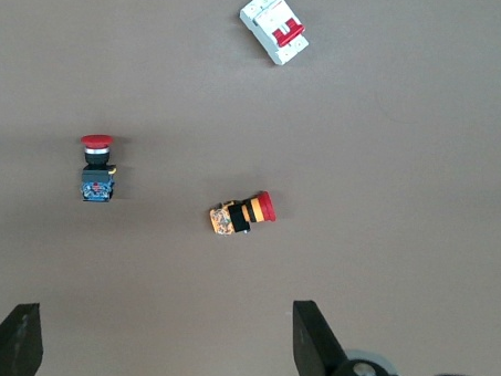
Across and up/down, how far is the white circuit breaker from where the TCP is pointing in inches? Roughly is fine. Don't use digits. Right: four inches, up: seven inches
What forward distance along the gripper's axis separates the fingertips from the white circuit breaker in inches? Roughly is fine. Don't use digits. Twelve inches
